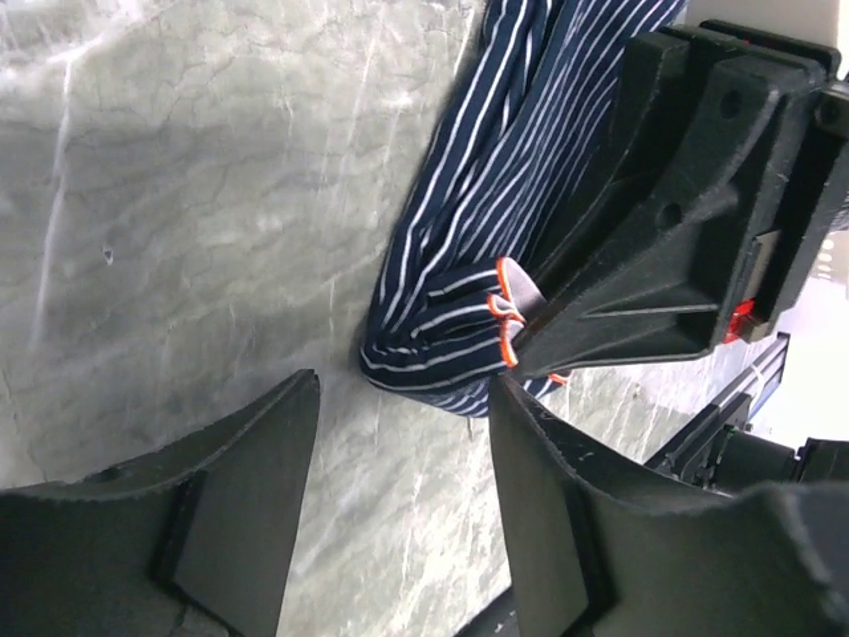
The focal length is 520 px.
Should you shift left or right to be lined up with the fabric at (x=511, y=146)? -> right
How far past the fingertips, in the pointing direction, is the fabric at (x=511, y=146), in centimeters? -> 8.2 cm
